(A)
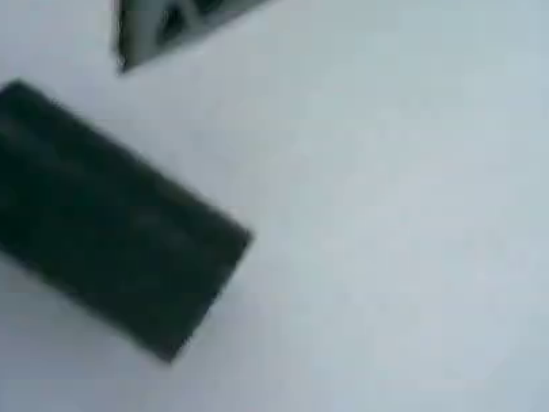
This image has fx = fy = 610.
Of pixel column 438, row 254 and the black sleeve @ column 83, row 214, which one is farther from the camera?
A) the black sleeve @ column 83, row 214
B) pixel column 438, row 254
B
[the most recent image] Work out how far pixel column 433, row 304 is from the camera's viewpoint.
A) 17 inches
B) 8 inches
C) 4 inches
B
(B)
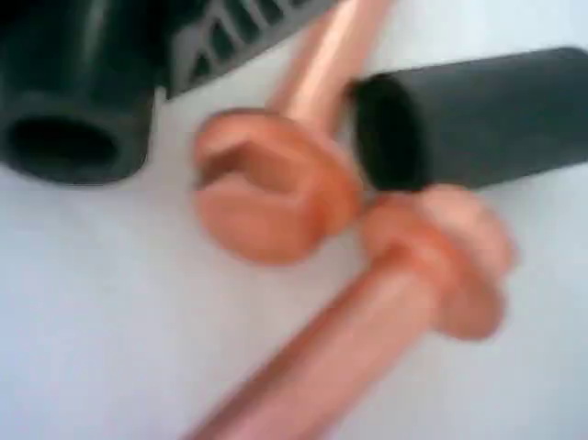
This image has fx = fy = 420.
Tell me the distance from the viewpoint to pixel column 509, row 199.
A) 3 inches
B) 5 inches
B
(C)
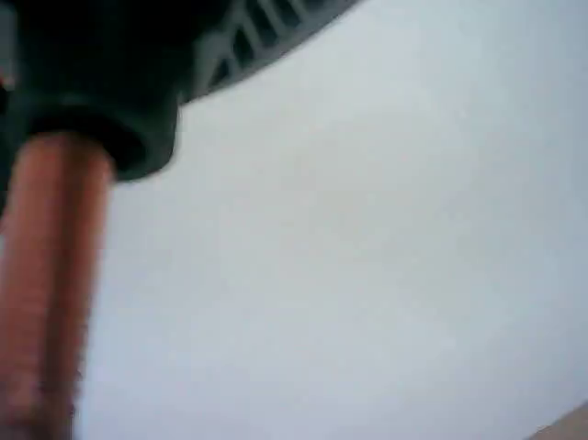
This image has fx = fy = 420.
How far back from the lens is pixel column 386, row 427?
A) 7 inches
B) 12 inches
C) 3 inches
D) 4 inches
A
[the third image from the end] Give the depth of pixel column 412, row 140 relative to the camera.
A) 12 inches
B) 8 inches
B
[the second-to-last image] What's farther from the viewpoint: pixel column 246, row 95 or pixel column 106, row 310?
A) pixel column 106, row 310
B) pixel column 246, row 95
A
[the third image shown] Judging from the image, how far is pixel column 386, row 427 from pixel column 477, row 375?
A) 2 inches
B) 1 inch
A
